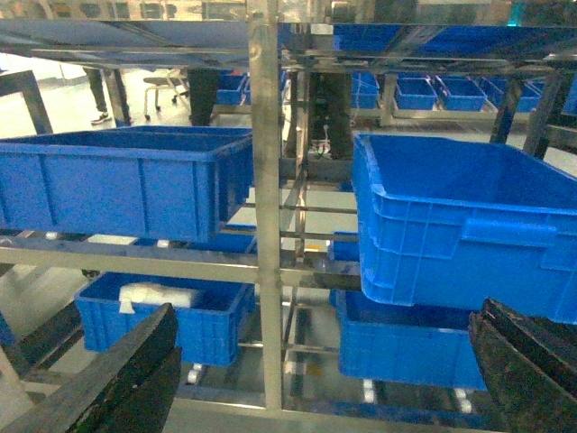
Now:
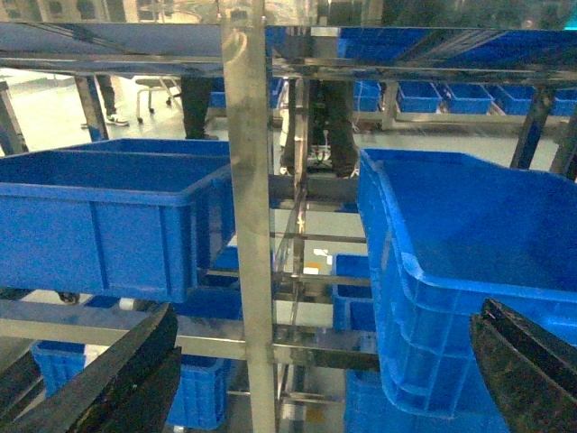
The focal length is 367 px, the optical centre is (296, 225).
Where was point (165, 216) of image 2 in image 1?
[196, 170]
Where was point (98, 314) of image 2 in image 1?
[142, 250]
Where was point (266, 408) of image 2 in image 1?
[274, 327]
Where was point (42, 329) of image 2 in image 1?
[100, 260]
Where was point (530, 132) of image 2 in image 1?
[503, 118]
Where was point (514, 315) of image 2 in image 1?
on the gripper
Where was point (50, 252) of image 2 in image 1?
[103, 201]
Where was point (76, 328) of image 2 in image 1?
[125, 259]
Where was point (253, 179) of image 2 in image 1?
[268, 131]
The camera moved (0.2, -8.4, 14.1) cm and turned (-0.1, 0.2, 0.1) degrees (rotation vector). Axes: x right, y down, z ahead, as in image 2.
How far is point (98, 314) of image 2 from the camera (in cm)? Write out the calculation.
Match in image 1: (142, 250)
Lens distortion: small
Corrected for the turn = (142, 250) rotated by (0.1, -0.2, -0.1) degrees = (141, 250)
Shift in y = 250 - 314 = -64 px
Pixels from centre = 250 - 225 = 25 px
Depth = (focal length × move down - pixels from centre × move ahead) / shift = (367 × (-8.4) - 25 × 14.1) / (-64) = (-3082.8 - 352.5) / (-64) = -3435.3 / (-64) = 53.7 cm
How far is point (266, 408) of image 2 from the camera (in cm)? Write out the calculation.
Match in image 1: (274, 327)
Lens distortion: small
Corrected for the turn = (274, 327) rotated by (0.1, -0.2, -0.1) degrees = (273, 326)
Shift in y = 326 - 408 = -82 px
Pixels from centre = 326 - 225 = 101 px
Depth = (focal length × move down - pixels from centre × move ahead) / shift = (367 × (-8.4) - 101 × 14.1) / (-82) = (-3082.8 - 1424.1) / (-82) = -4506.9 / (-82) = 55.0 cm
